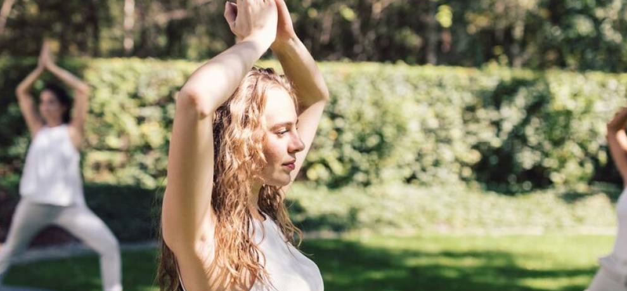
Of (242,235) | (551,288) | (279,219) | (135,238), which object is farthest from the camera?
(135,238)

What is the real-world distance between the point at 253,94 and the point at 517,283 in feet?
20.4

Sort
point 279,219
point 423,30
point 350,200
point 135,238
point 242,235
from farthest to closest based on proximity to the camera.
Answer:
point 423,30
point 350,200
point 135,238
point 279,219
point 242,235

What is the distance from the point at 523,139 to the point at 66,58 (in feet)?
25.3

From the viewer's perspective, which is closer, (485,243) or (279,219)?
(279,219)

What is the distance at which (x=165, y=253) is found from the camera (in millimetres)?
2303

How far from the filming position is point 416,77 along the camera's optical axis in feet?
44.5

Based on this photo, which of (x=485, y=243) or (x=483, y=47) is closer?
(x=485, y=243)

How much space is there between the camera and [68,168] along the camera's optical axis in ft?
20.4

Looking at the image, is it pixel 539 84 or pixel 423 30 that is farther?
pixel 423 30

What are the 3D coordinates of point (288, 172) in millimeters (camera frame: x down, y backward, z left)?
(73, -2178, 69)

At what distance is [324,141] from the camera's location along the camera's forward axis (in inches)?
500

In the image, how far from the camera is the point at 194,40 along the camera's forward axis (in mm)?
22090

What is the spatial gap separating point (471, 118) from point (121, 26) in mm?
11777

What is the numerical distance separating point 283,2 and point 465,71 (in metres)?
11.9

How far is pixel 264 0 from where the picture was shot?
207 cm

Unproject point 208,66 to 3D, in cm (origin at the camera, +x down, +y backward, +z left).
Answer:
(-17, -172, 22)

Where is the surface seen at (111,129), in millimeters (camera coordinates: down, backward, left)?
(-250, -12127, 3067)

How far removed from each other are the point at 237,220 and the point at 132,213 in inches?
334

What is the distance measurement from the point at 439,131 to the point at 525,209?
2213 millimetres

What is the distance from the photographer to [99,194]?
11058 mm

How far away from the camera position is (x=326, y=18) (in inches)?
801

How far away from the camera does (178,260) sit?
2.03 m
